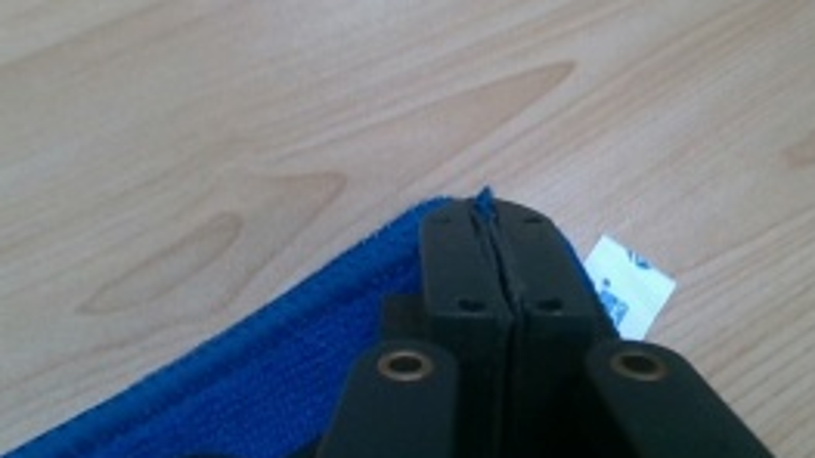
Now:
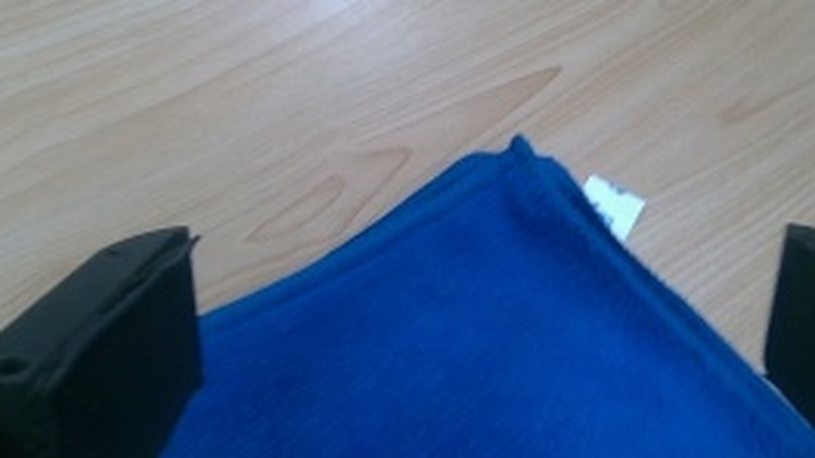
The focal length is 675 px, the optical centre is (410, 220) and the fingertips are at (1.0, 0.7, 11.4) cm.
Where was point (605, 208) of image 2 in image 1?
[618, 290]
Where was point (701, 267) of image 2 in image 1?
[747, 388]
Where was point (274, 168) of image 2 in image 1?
[139, 193]
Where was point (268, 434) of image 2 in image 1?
out of view
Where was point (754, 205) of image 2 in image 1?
out of view
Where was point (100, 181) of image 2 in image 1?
out of view
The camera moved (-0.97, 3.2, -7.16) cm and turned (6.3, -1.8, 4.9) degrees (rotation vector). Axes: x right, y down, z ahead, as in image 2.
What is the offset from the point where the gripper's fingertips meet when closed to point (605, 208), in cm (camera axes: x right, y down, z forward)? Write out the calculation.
In image 1: (618, 290)
Lens distortion: small
With the camera's turn undone = (618, 290) rotated by (-6.3, 1.8, -4.9) degrees = (654, 348)
Shift in y = 348 - 208 = 140 px
Pixels from centre = 348 - 220 = 128 px
Depth = (focal length * move down - pixels from centre * move ahead) / shift = (675 * 3.2 - 128 * (-7.16)) / 140 = (2160 - (-916.48)) / 140 = 3076.48 / 140 = 22.0 cm
Right of the camera = (x - centre x) * depth / focal length = (605 - 410) * 22.0 / 675 = 6.4 cm
Down from the camera = (y - centre y) * depth / focal length = (208 - 220) * 22.0 / 675 = -0.4 cm
Offset = (right, down, depth) - fingertips = (6.4, -0.4, 22.0) - (1.0, 0.7, 11.4) = (5.4, -1.1, 10.6) cm
If I closed now, would that point be between the fingertips? no
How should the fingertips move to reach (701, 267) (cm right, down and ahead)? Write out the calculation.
In image 1: (747, 388)
Lens distortion: small
With the camera's turn undone = (747, 388) rotated by (-6.3, 1.8, -4.9) degrees = (803, 441)
Shift in y = 441 - 267 = 174 px
Pixels from centre = 441 - 220 = 221 px
Depth = (focal length * move down - pixels from centre * move ahead) / shift = (675 * 3.2 - 221 * (-7.16)) / 174 = (2160 - (-1582.36)) / 174 = 3742.36 / 174 = 21.5 cm
Right of the camera = (x - centre x) * depth / focal length = (701 - 410) * 21.5 / 675 = 9.3 cm
Down from the camera = (y - centre y) * depth / focal length = (267 - 220) * 21.5 / 675 = 1.5 cm
Offset = (right, down, depth) - fingertips = (9.3, 1.5, 21.5) - (1.0, 0.7, 11.4) = (8.3, 0.8, 10.1) cm
If I closed now, would that point be between the fingertips? no
